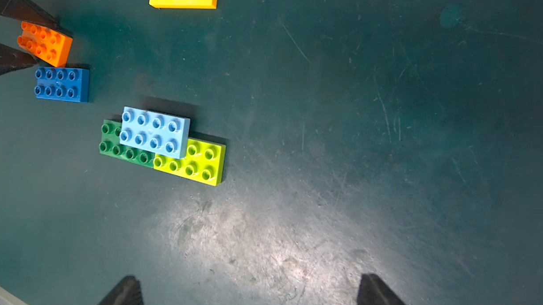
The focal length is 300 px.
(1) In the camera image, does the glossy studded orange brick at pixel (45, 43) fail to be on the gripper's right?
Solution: yes
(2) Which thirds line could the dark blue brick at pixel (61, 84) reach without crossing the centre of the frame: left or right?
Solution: left
